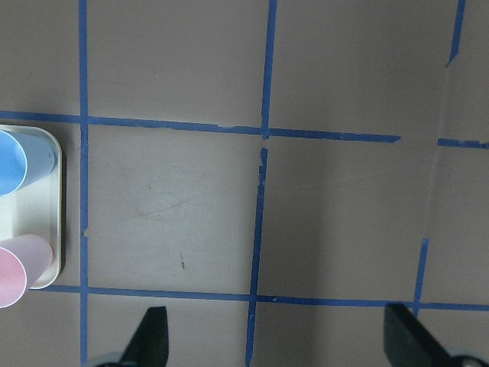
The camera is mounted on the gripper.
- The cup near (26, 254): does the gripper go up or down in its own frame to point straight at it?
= down
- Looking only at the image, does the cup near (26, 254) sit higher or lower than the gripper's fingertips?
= higher
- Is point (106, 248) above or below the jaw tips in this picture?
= above
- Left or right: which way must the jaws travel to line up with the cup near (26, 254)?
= left
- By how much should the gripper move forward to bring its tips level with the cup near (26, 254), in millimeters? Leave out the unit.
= 260
